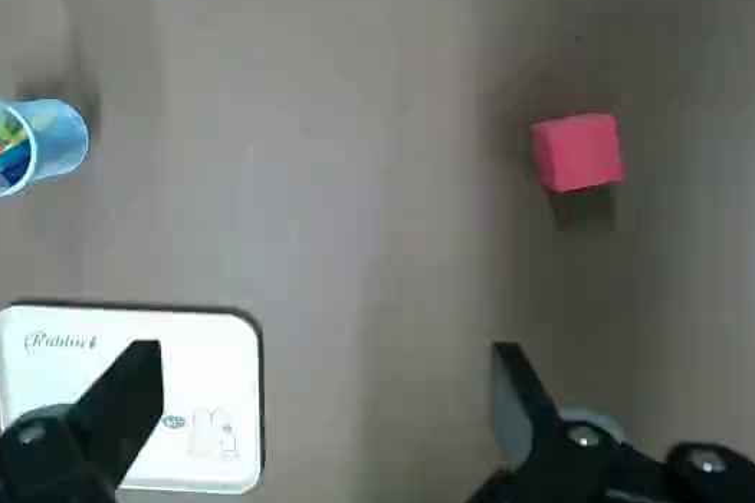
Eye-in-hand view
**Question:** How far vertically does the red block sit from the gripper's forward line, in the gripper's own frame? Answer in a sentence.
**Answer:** Looking through the wrist camera, the vertical separation between the gripper's forward line and the red block is 0.7 in up.

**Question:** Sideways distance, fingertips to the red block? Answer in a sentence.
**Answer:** The TCP must translate sideways to align with the red block, by 8.1 in to the right.

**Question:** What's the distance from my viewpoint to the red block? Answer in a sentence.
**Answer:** The red block is at a depth of 20.2 in.

